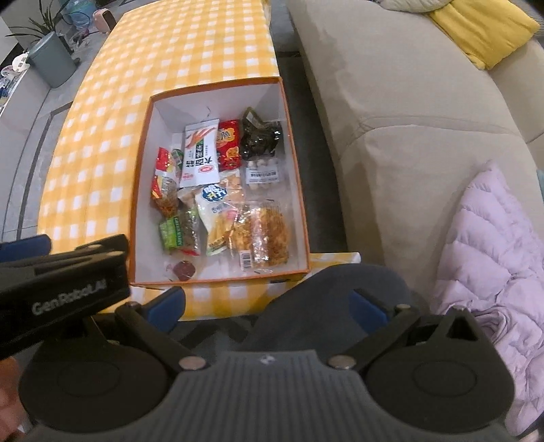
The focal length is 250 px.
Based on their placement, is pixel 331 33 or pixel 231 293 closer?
pixel 231 293

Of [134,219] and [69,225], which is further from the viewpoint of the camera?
[69,225]

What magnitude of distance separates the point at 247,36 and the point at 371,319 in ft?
2.357

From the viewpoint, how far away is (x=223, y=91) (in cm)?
36.5

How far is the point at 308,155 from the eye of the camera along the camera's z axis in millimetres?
919

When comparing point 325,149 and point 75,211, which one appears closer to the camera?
point 75,211

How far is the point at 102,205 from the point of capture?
0.425m

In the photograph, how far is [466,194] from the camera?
358mm

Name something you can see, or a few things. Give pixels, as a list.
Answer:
- lilac quilted jacket (493, 245)

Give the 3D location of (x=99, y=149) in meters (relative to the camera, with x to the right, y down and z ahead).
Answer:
(-0.382, -0.177, 0.461)

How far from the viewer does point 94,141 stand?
1.535 ft

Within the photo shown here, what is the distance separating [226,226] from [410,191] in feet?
1.156

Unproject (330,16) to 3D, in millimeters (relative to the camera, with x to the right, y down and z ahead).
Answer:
(208, -700, 608)

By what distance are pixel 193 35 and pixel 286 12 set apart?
110.6cm

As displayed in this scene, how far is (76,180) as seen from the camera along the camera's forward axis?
1.457ft

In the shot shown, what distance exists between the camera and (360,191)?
1.767ft

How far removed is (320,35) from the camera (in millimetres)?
622

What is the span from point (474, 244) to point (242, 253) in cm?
39.6
